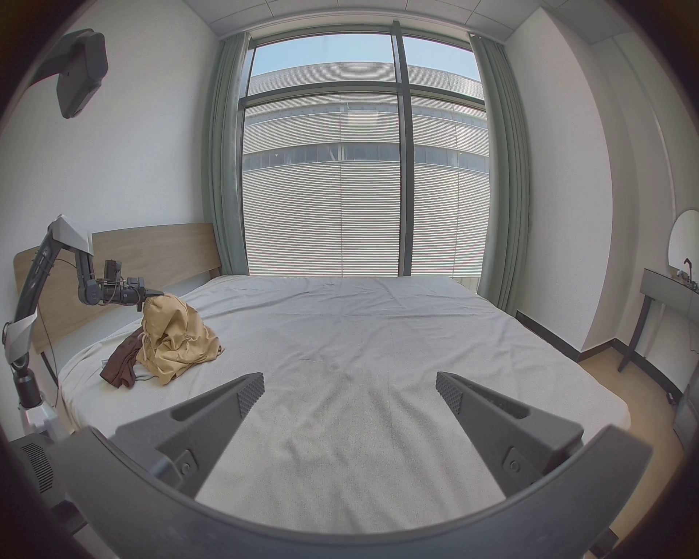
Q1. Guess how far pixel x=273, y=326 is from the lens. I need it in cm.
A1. 72.2

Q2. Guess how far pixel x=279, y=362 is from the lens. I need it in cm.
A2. 52.3

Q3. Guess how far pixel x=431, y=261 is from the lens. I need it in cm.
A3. 148.2

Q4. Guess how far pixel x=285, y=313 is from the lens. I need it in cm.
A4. 83.6

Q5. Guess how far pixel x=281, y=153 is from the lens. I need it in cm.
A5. 138.3

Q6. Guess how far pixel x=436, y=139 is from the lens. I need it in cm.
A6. 124.3

